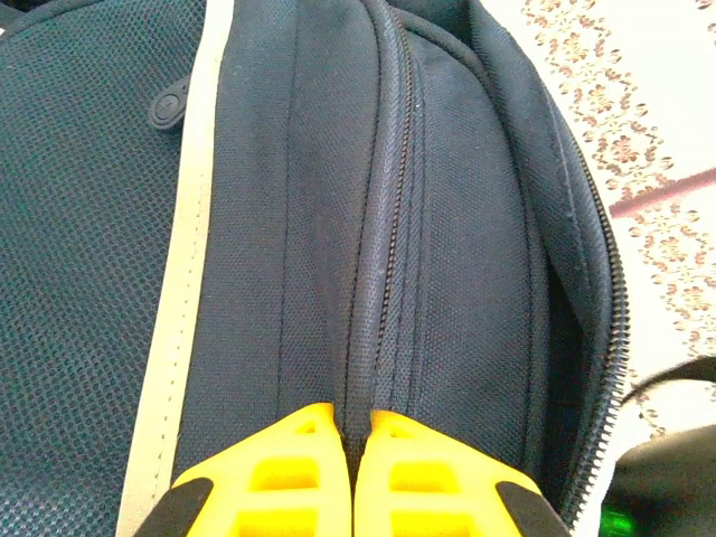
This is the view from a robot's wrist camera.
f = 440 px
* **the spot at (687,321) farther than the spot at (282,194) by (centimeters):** 34.3
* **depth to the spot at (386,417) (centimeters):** 8.5
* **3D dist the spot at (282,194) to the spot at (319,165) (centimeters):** 1.9
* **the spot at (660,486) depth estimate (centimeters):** 11.0
